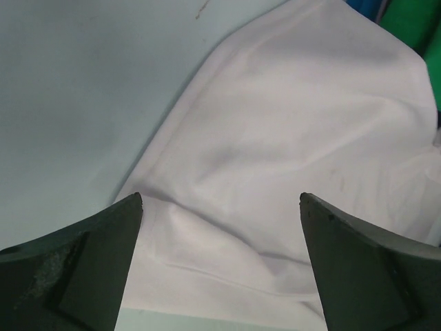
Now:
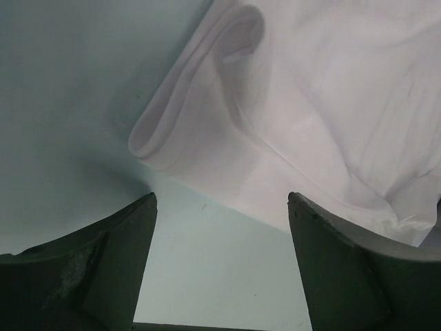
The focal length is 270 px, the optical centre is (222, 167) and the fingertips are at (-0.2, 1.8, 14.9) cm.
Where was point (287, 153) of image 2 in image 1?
[207, 267]
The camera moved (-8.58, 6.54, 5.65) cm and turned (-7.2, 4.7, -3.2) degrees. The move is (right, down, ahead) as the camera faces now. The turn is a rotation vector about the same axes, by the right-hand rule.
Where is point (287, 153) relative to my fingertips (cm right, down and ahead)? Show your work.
In image 1: (207, 267)
Lens distortion: small
Without the rotation = (207, 267) rotated by (7.2, -4.7, 3.2) degrees = (181, 229)
Disparity in x = 181 - 287 = -106 px
Pixels from centre = 181 - 222 = -41 px
Depth = (focal length * move right - pixels from centre * move ahead) / disparity = (270 * (-8.58) - (-41) * 5.65) / (-106) = (-2316.6 - (-231.65)) / (-106) = -2084.95 / (-106) = 19.7 cm
Right of the camera = (x - centre x) * depth / focal length = (287 - 222) * 19.7 / 270 = 4.7 cm
Down from the camera = (y - centre y) * depth / focal length = (153 - 167) * 19.7 / 270 = -1.0 cm
From the fingertips = (right, down, depth) - fingertips = (4.7, -1.0, 19.7) - (-0.2, 1.8, 14.9) = (4.9, -2.8, 4.8) cm
Is that point where the fingertips would close? no
